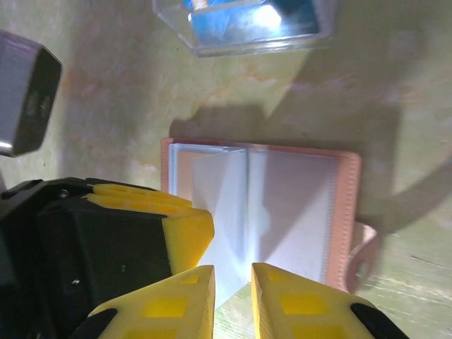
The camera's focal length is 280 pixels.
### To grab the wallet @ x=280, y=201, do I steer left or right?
right

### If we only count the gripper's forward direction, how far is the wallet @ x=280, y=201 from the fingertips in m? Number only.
0.083

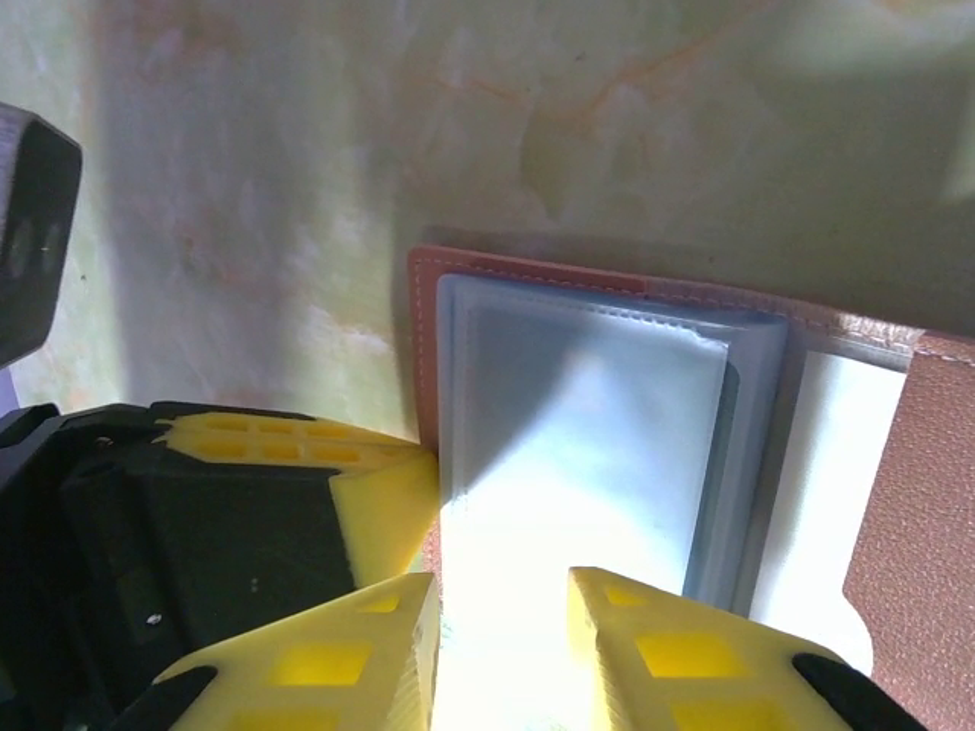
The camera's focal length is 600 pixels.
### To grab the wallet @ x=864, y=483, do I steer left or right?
right

